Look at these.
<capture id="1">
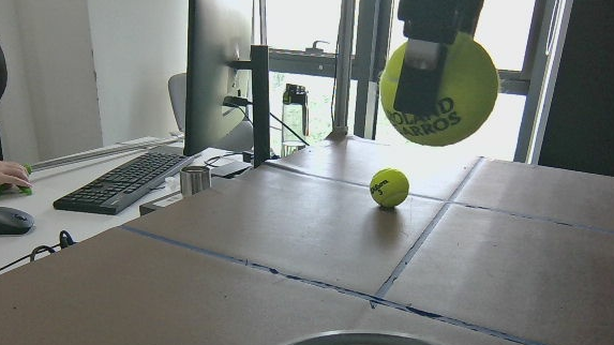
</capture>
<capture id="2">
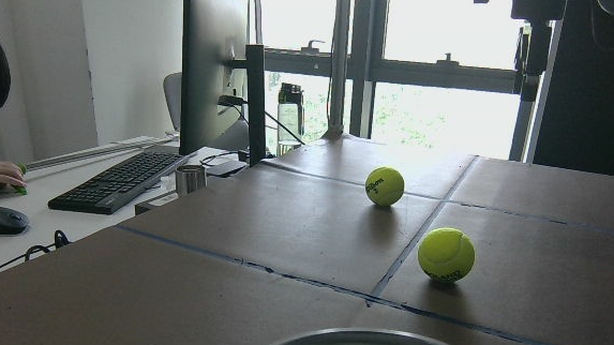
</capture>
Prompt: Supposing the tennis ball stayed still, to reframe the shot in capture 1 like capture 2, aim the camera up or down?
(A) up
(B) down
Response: (A) up

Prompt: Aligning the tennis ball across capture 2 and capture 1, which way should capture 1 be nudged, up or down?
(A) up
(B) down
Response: (B) down

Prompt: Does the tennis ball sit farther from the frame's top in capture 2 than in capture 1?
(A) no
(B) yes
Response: (B) yes

